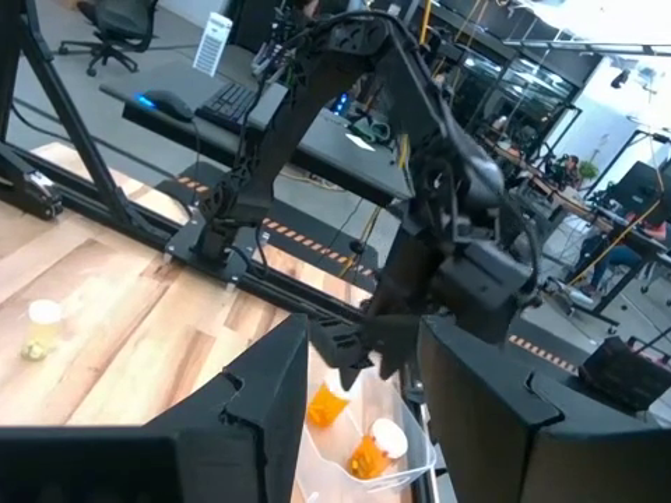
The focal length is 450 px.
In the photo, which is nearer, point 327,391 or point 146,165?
point 327,391

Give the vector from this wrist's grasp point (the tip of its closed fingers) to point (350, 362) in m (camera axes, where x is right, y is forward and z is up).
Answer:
(0.005, 0.317, -0.085)

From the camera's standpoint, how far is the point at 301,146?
1.125m

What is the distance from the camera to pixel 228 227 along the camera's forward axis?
2.246ft

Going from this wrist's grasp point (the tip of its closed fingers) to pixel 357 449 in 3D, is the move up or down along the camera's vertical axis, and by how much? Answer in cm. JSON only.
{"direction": "down", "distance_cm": 21.3}

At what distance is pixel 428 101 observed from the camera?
1.394 feet

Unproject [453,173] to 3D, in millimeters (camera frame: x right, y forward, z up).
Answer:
(99, 383, 65)

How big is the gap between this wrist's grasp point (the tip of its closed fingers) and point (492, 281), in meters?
0.285

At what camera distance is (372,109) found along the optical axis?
60.76 inches

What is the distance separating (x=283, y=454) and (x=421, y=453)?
0.509 metres

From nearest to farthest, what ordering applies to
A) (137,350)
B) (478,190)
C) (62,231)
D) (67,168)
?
(478,190) < (137,350) < (62,231) < (67,168)

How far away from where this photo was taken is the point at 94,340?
51.2cm

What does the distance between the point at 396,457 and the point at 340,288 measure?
0.419m

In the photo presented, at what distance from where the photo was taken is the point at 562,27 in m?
5.430

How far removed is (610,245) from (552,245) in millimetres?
685

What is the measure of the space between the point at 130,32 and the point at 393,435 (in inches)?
160.29

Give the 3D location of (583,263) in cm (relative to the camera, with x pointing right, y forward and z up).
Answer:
(253.6, 466.8, -12.3)

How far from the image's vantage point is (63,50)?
141.73 inches

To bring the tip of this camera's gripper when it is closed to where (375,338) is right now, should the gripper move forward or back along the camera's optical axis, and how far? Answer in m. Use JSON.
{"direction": "forward", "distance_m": 0.341}

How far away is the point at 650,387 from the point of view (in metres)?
3.057

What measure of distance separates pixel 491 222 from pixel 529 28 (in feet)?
20.248

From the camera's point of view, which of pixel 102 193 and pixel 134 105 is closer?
pixel 102 193

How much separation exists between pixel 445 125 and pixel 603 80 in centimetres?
622.3

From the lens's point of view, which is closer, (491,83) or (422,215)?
(422,215)

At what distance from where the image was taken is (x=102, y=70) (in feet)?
12.199

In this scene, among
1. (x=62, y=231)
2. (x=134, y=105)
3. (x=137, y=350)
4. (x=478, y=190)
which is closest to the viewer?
(x=478, y=190)

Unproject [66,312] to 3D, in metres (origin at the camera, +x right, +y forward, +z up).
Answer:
(-0.317, 0.525, -0.072)
